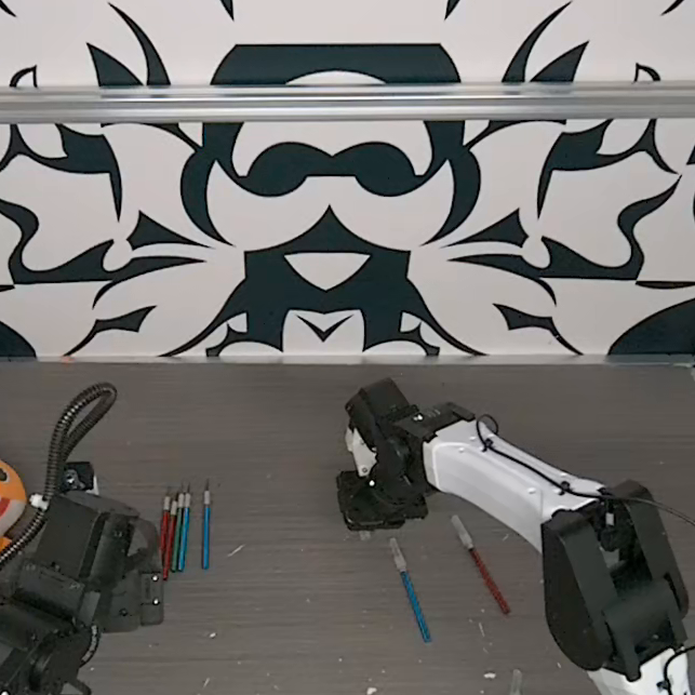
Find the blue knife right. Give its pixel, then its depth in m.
(416, 607), 0.986 m
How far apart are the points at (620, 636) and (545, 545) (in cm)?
8.7
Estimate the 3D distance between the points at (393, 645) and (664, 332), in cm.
66.3
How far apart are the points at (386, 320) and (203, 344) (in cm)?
27.8
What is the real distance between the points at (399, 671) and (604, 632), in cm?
35.3
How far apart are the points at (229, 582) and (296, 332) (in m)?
0.41
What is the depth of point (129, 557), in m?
0.60
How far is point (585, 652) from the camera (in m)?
0.63
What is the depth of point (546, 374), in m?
1.25
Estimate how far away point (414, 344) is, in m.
1.26
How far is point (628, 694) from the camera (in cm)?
63.1
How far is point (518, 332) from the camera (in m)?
1.23
